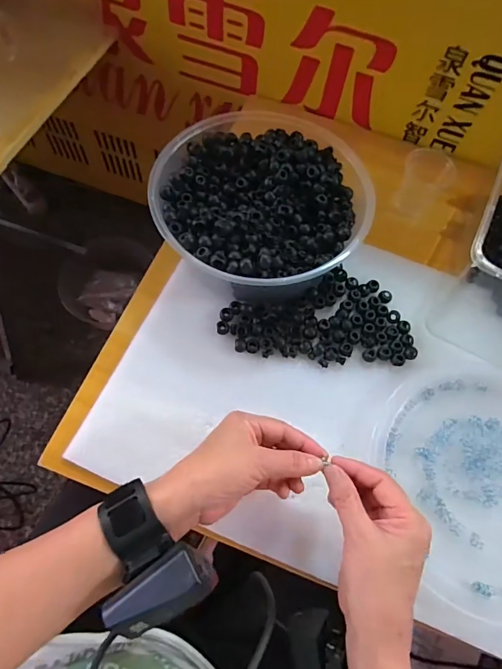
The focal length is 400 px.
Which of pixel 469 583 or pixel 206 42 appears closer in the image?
pixel 469 583

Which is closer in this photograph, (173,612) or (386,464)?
(173,612)

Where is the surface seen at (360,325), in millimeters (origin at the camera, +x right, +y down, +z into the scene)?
(132, -11, 487)

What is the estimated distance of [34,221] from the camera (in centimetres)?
133.9

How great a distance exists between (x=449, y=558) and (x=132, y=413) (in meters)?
0.353

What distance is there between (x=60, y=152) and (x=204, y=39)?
2.434ft

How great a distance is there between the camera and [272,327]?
1.571ft

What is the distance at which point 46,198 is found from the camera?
1.340 m

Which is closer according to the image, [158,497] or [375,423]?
[158,497]

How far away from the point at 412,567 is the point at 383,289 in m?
0.317

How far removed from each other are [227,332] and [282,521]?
0.699 feet

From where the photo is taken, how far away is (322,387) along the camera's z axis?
1.525 ft

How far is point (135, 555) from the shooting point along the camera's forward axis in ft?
0.969

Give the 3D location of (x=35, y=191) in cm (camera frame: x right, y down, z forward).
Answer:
(-71.4, -47.3, 133.3)

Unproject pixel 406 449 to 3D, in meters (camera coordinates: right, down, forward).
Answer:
(0.169, 0.125, 0.436)

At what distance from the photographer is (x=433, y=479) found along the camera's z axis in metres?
0.423

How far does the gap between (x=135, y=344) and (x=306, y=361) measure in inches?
7.91

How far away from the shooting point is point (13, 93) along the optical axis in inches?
20.75

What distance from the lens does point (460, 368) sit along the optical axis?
1.560 ft

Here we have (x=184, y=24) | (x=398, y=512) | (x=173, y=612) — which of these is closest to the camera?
(x=173, y=612)

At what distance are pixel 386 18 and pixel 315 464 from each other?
0.879m

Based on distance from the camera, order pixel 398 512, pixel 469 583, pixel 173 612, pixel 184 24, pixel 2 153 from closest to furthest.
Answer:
pixel 173 612, pixel 398 512, pixel 469 583, pixel 2 153, pixel 184 24

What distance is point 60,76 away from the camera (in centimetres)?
60.7
